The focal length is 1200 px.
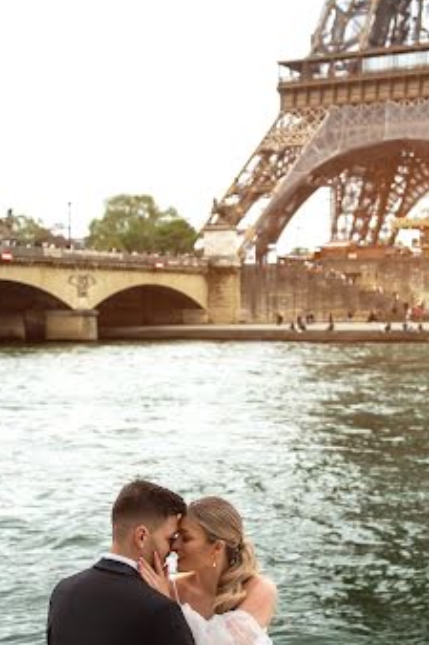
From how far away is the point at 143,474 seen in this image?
18.3 meters

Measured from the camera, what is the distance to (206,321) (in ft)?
250

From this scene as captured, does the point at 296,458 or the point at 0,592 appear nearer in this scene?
the point at 0,592

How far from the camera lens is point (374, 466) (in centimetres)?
1799

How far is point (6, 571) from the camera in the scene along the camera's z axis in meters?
11.9

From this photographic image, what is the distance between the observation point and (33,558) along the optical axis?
12406 millimetres

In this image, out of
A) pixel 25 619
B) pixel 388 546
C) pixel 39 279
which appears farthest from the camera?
pixel 39 279

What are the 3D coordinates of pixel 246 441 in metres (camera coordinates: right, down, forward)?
(0.58, 2.15, 21.64)

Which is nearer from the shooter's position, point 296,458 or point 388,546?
point 388,546

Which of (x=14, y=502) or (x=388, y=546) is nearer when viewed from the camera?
(x=388, y=546)

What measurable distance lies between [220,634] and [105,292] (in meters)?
60.7

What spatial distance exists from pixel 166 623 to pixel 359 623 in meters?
5.54

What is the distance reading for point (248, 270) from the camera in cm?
7583

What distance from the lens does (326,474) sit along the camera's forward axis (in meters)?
17.4

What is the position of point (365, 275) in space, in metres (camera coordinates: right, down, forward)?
(9.97, -3.09, 79.31)

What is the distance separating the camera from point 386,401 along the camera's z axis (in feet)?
91.5

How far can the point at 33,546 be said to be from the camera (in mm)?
12942

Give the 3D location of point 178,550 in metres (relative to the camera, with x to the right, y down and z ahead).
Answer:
(-0.14, 0.91, 4.83)

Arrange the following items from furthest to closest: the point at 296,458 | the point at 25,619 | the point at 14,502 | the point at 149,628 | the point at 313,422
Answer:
the point at 313,422
the point at 296,458
the point at 14,502
the point at 25,619
the point at 149,628

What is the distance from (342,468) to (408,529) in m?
4.46

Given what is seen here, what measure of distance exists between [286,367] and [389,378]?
6707 mm

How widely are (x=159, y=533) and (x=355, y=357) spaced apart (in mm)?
40787

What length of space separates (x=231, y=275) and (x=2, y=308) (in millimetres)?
14365
